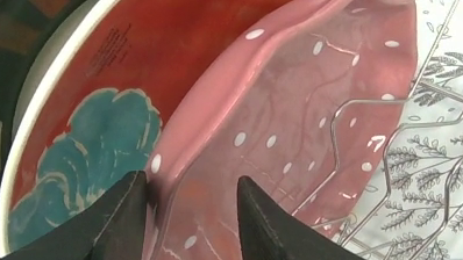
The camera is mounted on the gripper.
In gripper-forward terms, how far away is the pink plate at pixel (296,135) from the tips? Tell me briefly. Roughly 5.0 cm ahead of the tips.
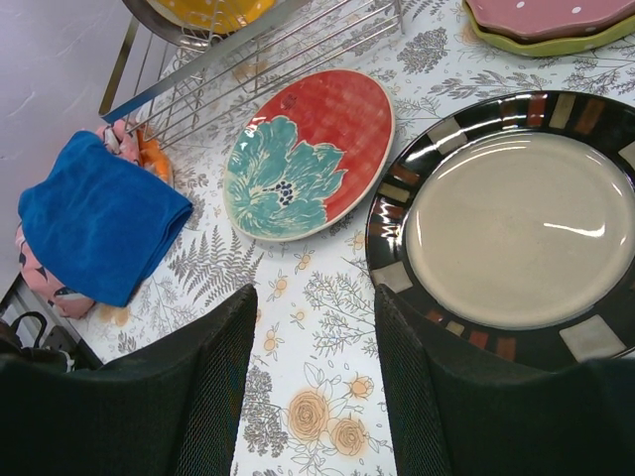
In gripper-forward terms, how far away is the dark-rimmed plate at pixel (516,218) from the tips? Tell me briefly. Roughly 12.4 cm ahead of the tips.
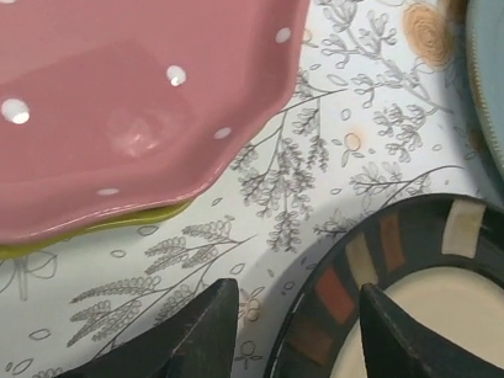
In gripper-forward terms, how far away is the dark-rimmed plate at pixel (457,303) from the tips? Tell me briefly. Roughly 4.2 cm ahead of the tips.
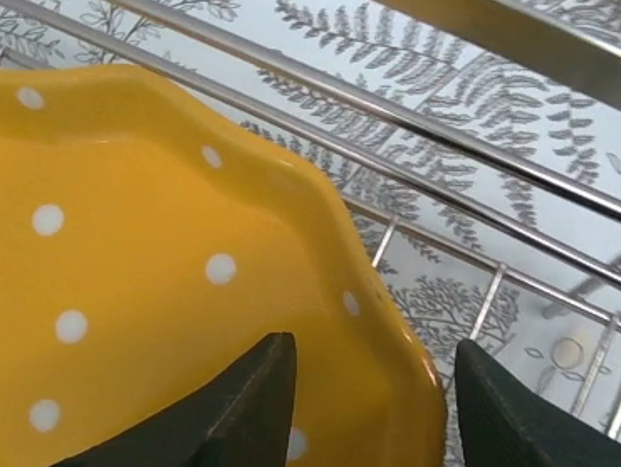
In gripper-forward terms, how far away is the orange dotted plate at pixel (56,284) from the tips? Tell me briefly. Roughly 1.6 cm ahead of the tips.
